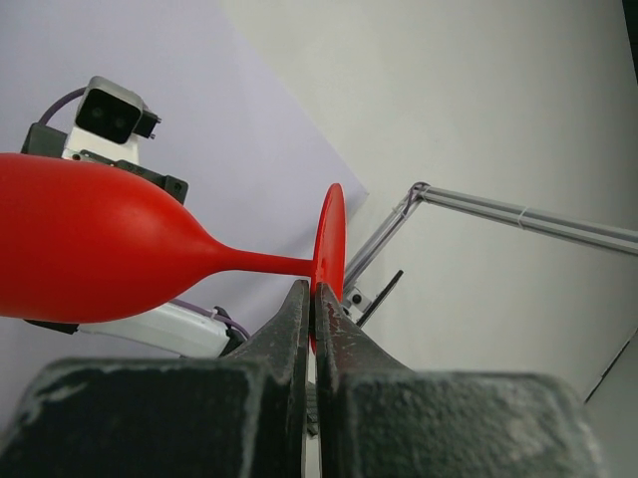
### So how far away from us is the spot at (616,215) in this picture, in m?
1.85 m

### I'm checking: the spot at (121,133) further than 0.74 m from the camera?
No

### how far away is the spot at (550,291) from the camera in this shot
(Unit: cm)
171 cm

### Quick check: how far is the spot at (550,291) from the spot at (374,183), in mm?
1170 mm

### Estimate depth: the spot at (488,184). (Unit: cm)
128 cm

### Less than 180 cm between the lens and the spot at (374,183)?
Yes

